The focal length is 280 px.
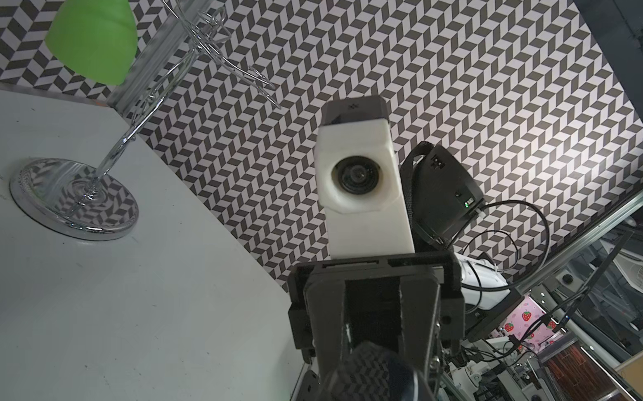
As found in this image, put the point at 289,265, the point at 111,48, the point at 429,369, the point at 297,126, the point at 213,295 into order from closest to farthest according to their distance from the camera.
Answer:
the point at 429,369, the point at 111,48, the point at 213,295, the point at 297,126, the point at 289,265

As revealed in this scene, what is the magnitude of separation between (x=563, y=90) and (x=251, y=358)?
881mm

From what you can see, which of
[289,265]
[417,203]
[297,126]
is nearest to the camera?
[417,203]

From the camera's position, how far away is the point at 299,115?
73.4cm

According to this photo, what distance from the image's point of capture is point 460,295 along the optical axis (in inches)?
5.59

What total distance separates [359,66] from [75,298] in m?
0.66

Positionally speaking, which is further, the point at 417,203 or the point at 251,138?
the point at 251,138

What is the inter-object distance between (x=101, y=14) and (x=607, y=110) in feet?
3.19

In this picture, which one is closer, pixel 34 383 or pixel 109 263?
pixel 34 383

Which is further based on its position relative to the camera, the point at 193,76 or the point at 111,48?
the point at 193,76

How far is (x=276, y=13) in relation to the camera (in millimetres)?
703

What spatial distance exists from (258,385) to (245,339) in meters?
0.09

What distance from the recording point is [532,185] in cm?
64.4

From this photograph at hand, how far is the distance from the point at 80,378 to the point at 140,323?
0.09 metres

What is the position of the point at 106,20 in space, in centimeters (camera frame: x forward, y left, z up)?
(42.7, 27.6, 21.9)

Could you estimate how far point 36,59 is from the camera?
1.937 feet

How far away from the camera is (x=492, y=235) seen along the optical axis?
0.68m

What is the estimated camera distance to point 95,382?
359 mm

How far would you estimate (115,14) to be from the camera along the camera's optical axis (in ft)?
1.41

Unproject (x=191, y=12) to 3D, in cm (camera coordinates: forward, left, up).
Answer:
(72.1, 29.1, 40.3)

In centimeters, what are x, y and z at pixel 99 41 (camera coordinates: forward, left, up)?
(43.4, 29.1, 19.6)

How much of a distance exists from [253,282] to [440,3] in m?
0.75

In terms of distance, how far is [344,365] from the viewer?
0.241 feet
